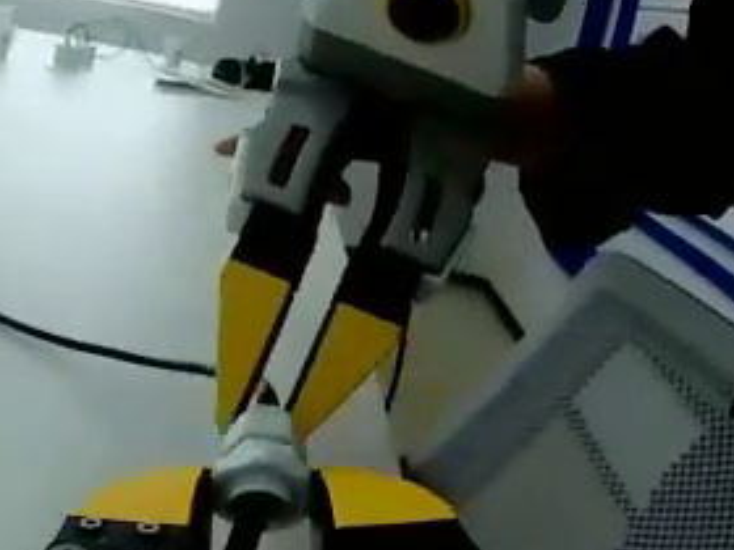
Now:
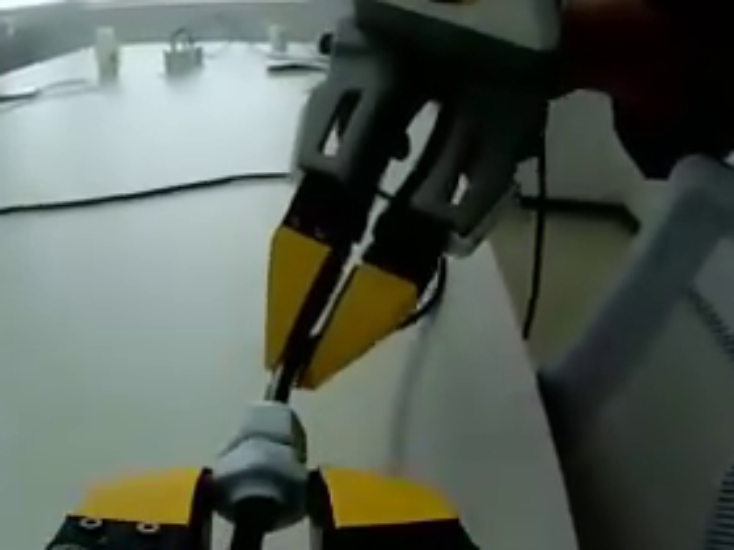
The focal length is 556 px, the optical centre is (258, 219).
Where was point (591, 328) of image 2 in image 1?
[467, 418]
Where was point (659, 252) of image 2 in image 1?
[557, 349]
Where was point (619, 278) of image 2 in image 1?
[507, 370]
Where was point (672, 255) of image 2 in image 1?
[571, 354]
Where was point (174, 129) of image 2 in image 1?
[47, 124]
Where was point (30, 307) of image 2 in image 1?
out of view
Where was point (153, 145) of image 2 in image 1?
[21, 136]
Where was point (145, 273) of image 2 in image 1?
out of view
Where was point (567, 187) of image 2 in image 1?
hidden
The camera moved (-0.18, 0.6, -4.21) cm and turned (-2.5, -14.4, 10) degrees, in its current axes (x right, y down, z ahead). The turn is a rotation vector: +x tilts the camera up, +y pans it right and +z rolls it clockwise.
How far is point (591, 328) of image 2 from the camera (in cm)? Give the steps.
In image 1: (467, 418)
Lens distortion: too large to triangulate
Depth: about 28.0 cm
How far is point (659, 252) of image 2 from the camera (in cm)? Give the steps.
In image 1: (557, 349)
Lens distortion: too large to triangulate
Depth: about 24.5 cm
